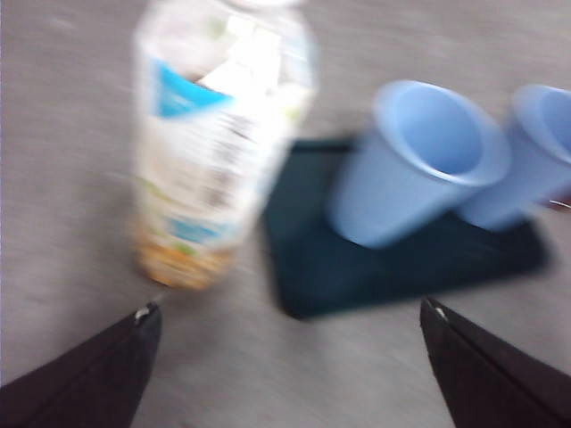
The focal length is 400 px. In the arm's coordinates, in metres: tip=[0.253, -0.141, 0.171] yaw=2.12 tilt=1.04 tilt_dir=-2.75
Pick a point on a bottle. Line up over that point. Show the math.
Bottle: pixel (225, 73)
Where the gripper would land: (227, 418)
Offset right in the image ≈ -0.033 m
Offset up in the image ≈ 0.069 m
Image right, in the arm's axes = (cos(yaw), sin(yaw)) = (cos(2.12), sin(2.12)) = (-0.522, 0.853)
Image up, in the arm's axes = (-sin(yaw), cos(yaw)) = (-0.853, -0.522)
Move = offset right · image right + offset up · image up = -0.033 · (-0.522, 0.853) + 0.069 · (-0.853, -0.522) = (-0.042, -0.064) m
Target = tip + move = (0.253, -0.141) + (-0.042, -0.064) = (0.211, -0.205) m
Length of the move = √((-0.042)² + (-0.064)²) = 0.077 m
Lined up before the move (within 0.02 m)? 0.077 ≥ 0.02, so no
